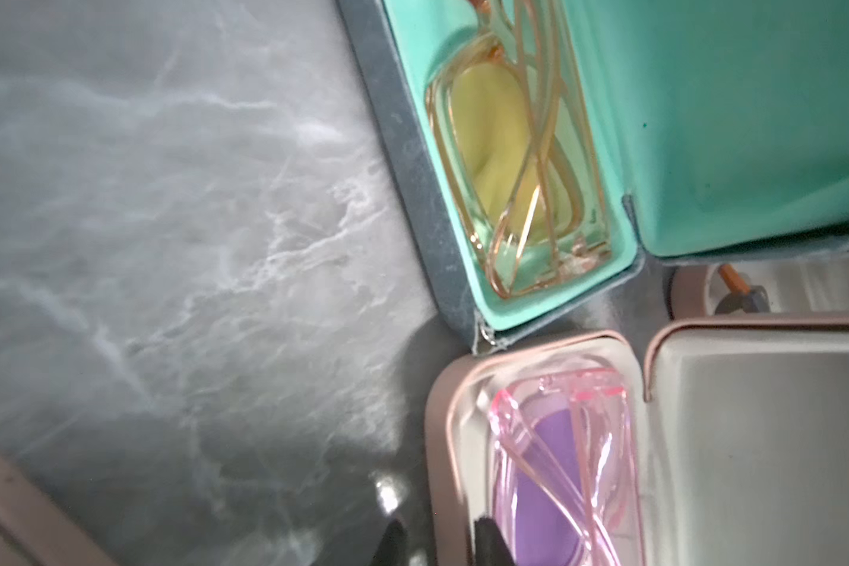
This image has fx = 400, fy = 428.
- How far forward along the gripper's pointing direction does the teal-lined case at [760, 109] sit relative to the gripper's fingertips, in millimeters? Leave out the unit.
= 30
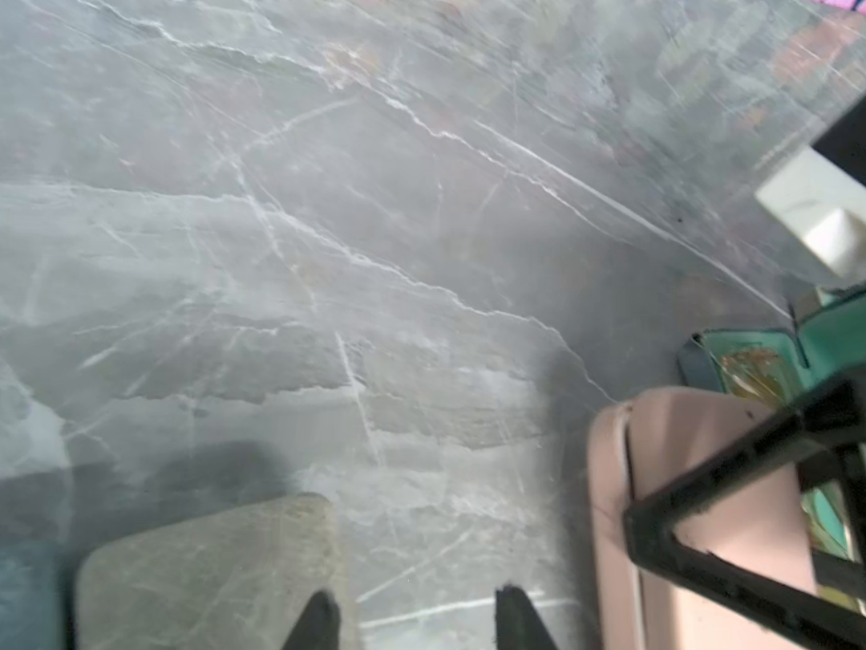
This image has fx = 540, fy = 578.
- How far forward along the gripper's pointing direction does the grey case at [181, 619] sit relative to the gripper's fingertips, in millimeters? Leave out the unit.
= 23
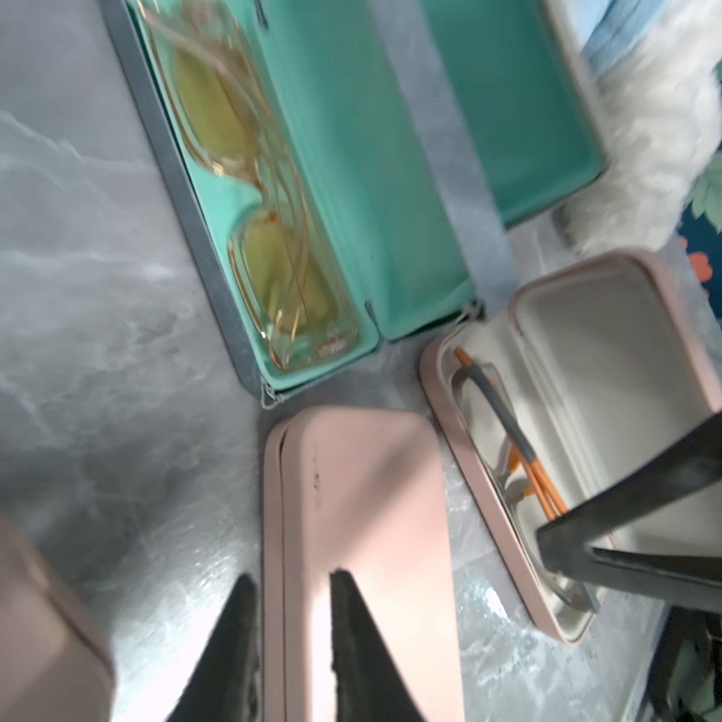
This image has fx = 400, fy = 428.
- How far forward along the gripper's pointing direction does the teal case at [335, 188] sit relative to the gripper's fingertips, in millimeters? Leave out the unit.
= 117
